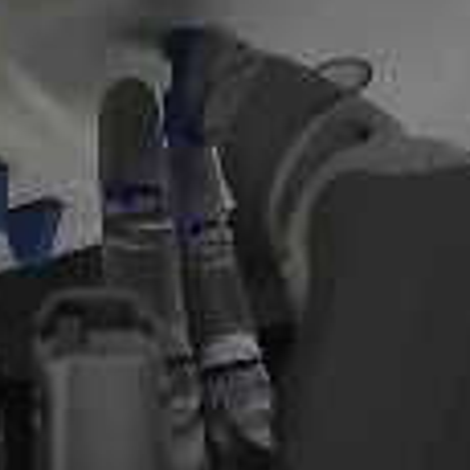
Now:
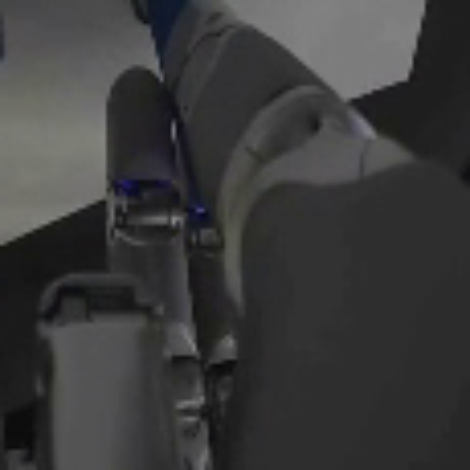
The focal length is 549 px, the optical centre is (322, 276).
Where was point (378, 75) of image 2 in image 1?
[469, 144]
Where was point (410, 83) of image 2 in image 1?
out of view
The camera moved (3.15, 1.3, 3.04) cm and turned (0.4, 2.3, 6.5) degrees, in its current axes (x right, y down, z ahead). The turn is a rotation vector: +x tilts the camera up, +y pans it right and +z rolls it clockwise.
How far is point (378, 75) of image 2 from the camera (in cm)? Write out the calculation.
Same point in image 1: (469, 144)
Lens distortion: too large to triangulate
Depth ~ 23.4 cm
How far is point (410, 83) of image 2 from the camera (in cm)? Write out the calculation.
Same point in image 1: out of view, so can't triangulate
Depth ~ 25.6 cm
